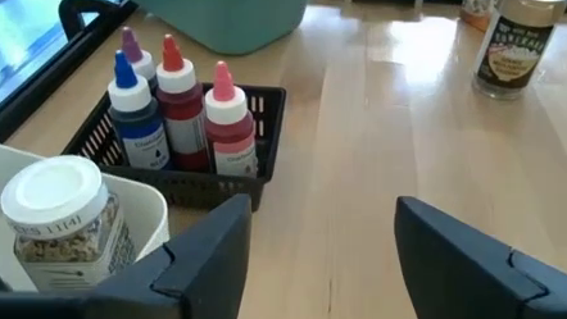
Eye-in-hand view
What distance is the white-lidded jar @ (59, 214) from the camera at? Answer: 0.184 meters
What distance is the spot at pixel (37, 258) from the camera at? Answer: 0.196 meters
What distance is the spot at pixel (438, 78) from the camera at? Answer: 0.476 meters
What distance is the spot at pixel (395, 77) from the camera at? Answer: 0.476 meters
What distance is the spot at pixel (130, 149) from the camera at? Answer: 0.307 meters
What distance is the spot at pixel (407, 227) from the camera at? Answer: 0.096 meters
